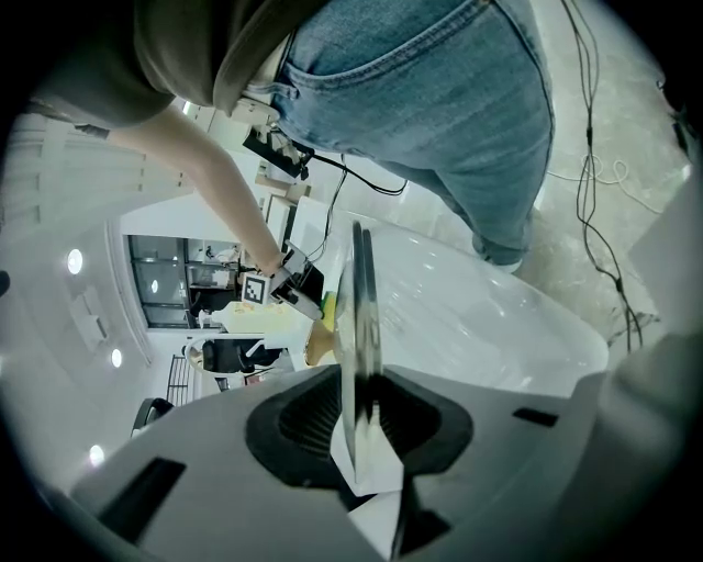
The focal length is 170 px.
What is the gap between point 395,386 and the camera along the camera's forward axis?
0.074m

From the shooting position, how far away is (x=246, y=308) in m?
0.442

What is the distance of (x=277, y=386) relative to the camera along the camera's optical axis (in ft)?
0.224

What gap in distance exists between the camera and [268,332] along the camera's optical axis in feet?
1.408

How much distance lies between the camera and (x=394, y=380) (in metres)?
0.078

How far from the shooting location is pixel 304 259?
32.3cm

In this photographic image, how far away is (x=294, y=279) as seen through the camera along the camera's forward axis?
12.26 inches

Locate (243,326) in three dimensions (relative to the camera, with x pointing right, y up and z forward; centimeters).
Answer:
(-32.8, -14.1, 43.2)

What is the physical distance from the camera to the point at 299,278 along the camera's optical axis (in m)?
0.316

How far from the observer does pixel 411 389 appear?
67 mm
